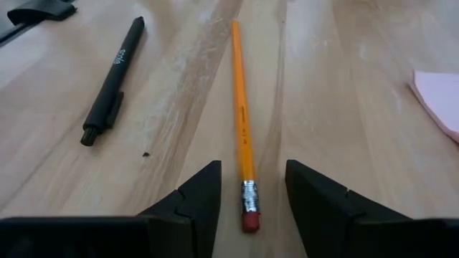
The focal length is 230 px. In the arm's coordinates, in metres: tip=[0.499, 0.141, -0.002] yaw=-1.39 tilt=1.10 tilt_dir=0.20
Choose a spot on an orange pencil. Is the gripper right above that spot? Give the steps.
Orange pencil: at (241, 122)
Where the gripper would land: (252, 171)
Offset right in the image ≈ -0.006 m
Offset up in the image ≈ 0.031 m
Image right, in the arm's axes = (cos(yaw), sin(yaw)) = (cos(-1.39), sin(-1.39)) = (0.180, -0.984)
Image up, in the arm's axes = (-sin(yaw), cos(yaw)) = (0.984, 0.180)
Move = offset right · image right + offset up · image up = -0.006 · (0.180, -0.984) + 0.031 · (0.984, 0.180) = (0.029, 0.011) m
Target = tip + move = (0.499, 0.141) + (0.029, 0.011) = (0.528, 0.152) m
Length of the move = √(0.029² + 0.011²) = 0.031 m
Lined up (within 0.02 m)? 0.031 ≥ 0.02, so no
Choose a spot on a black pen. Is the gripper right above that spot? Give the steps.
Black pen: at (115, 70)
Where the gripper would land: (252, 171)
Offset right in the image ≈ -0.089 m
Offset up in the image ≈ 0.073 m
Image right, in the arm's axes = (cos(yaw), sin(yaw)) = (cos(-1.39), sin(-1.39)) = (0.180, -0.984)
Image up, in the arm's axes = (-sin(yaw), cos(yaw)) = (0.984, 0.180)
Move = offset right · image right + offset up · image up = -0.089 · (0.180, -0.984) + 0.073 · (0.984, 0.180) = (0.056, 0.101) m
Target = tip + move = (0.499, 0.141) + (0.056, 0.101) = (0.555, 0.242) m
Length of the move = √(0.056² + 0.101²) = 0.115 m
Lined up (within 0.02 m)? 0.115 ≥ 0.02, so no
